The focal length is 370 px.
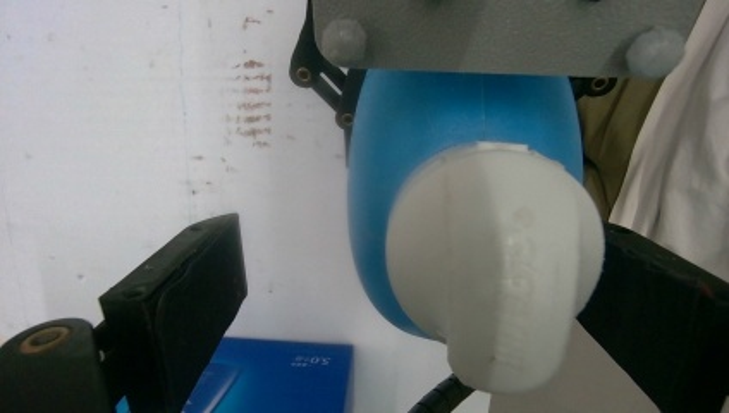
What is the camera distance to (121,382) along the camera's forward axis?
0.06 metres

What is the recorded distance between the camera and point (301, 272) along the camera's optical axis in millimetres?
350

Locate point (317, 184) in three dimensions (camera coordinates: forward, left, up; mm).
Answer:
(332, 42, 20)

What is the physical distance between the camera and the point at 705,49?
1.161 ft

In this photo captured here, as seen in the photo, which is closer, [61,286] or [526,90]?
[526,90]

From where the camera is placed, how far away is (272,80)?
314mm

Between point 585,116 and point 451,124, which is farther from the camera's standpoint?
point 585,116

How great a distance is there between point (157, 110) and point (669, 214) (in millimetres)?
491

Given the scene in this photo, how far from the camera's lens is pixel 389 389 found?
37.2cm

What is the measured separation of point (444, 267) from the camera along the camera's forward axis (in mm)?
62

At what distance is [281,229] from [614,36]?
0.31m

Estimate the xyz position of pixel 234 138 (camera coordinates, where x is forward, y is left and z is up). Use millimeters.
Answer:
(326, 114, 60)

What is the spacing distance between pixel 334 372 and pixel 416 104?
0.30 meters

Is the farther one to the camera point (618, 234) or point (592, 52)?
point (618, 234)

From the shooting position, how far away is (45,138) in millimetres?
335

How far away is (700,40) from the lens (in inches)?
13.99

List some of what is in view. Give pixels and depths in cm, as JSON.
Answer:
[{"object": "white cap", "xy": [497, 276], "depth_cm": 5.6}]

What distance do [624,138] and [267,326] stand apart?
0.43m
